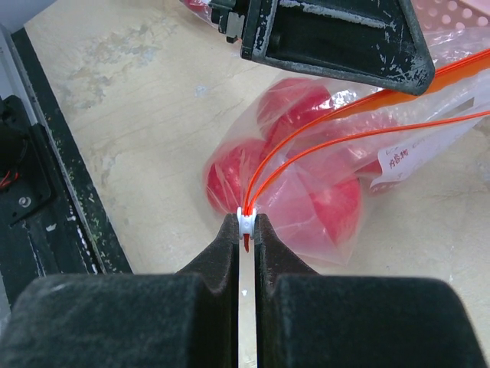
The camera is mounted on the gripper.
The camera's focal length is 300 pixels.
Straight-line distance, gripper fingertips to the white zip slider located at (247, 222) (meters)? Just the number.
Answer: 0.020
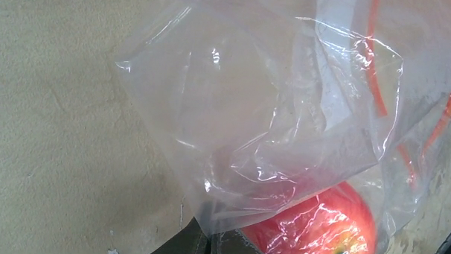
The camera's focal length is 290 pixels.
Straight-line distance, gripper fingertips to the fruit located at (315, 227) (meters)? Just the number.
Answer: 0.063
